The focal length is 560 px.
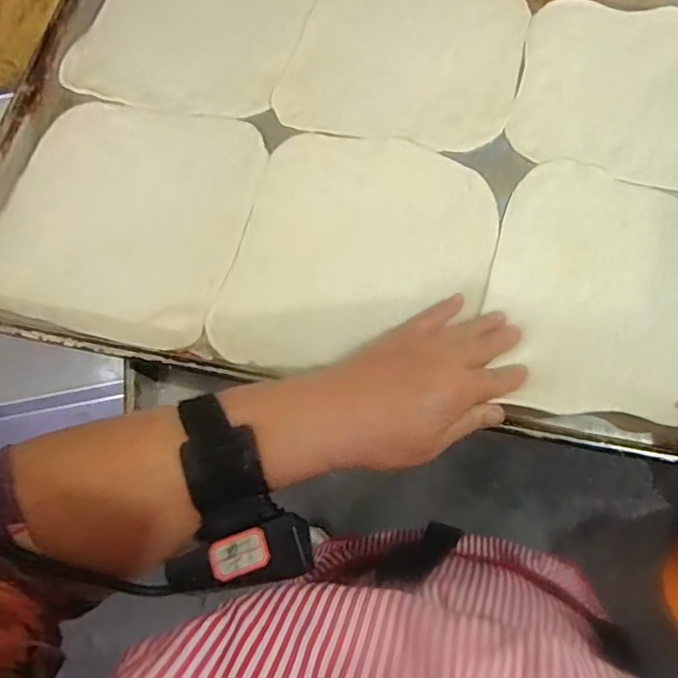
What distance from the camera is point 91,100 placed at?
505 mm

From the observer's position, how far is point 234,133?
0.476 meters

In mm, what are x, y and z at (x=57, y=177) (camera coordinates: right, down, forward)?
(-217, -131, 487)

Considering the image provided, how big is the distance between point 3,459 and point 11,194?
271 mm

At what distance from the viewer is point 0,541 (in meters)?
0.291

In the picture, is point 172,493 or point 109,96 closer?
point 172,493

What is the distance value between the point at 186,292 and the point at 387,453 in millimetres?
211

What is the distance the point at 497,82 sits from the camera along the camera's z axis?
1.469 feet

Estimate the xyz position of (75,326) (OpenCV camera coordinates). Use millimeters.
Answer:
(-192, -11, 464)

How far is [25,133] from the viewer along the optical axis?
1.630 feet

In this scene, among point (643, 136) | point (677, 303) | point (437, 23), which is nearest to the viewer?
point (677, 303)

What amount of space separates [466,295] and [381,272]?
6.7 cm

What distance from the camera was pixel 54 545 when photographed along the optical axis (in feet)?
0.977

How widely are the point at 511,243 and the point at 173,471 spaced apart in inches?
10.93

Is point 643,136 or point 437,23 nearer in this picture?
point 643,136

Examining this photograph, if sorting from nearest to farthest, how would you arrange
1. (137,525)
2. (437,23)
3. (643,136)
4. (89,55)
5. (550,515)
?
(137,525)
(643,136)
(437,23)
(89,55)
(550,515)

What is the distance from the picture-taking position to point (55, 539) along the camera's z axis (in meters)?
0.297

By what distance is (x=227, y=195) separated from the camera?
46.4 centimetres

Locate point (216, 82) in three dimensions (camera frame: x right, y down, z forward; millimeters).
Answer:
(-99, -221, 494)

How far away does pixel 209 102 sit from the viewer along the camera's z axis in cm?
49.0

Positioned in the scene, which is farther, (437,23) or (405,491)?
(405,491)

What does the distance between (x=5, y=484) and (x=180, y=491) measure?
7.7 cm
